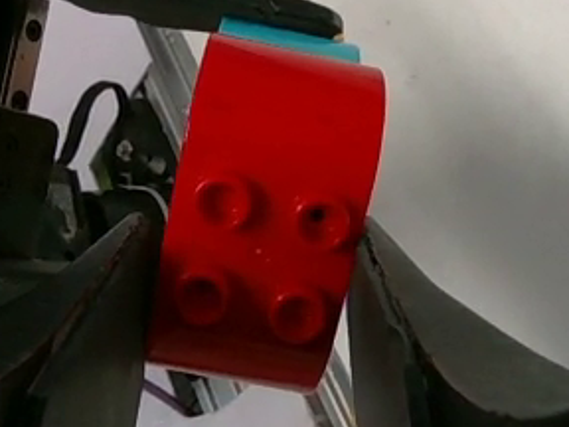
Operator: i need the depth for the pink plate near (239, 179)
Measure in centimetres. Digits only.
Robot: Not in the image.
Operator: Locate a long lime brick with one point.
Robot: Not visible.
Operator: Do you see a red brick anywhere?
Robot: Yes.
